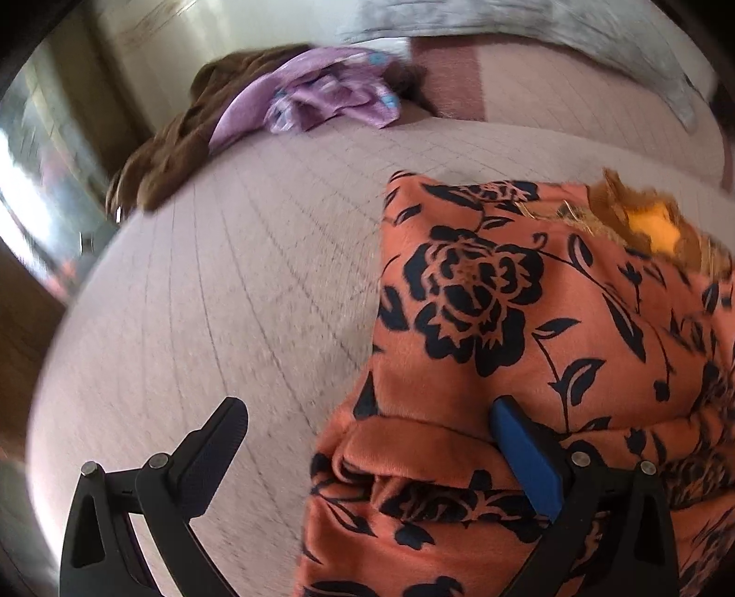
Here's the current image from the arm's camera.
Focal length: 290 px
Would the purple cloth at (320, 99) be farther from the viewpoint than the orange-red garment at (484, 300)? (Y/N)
Y

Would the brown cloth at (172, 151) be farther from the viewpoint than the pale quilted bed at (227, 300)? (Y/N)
Y

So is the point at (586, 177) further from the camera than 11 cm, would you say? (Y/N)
Y

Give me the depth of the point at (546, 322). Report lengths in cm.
10.0 cm

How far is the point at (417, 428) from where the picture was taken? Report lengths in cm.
8.2 cm

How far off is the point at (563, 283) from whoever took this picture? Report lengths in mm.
105 mm

